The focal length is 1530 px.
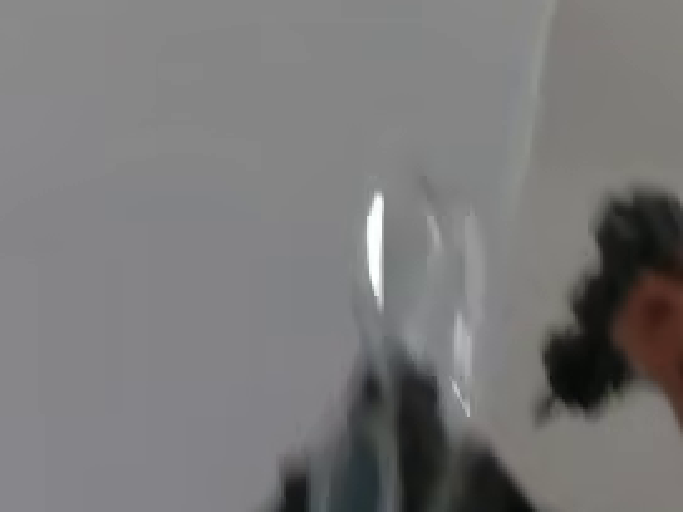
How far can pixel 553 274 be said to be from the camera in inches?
75.66

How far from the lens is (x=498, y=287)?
0.89 metres

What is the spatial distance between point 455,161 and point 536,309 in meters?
1.01

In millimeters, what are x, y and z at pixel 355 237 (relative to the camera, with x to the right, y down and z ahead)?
(8, -11, 894)

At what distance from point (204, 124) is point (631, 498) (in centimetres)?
104.7

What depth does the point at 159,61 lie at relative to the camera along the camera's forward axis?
0.93 meters

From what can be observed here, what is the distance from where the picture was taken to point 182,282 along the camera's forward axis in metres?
0.88

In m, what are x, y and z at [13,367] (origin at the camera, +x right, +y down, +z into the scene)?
(-0.186, 0.064, 0.860)

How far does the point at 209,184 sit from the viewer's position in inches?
35.60

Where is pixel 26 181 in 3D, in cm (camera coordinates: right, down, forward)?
(-18.8, -4.4, 90.1)

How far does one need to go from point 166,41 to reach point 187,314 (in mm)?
180

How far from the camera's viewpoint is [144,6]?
94.6 cm

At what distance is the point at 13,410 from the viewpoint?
0.85 metres

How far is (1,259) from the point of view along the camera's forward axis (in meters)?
0.88

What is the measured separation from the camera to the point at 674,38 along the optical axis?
2.03 meters

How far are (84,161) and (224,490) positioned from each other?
21.7cm
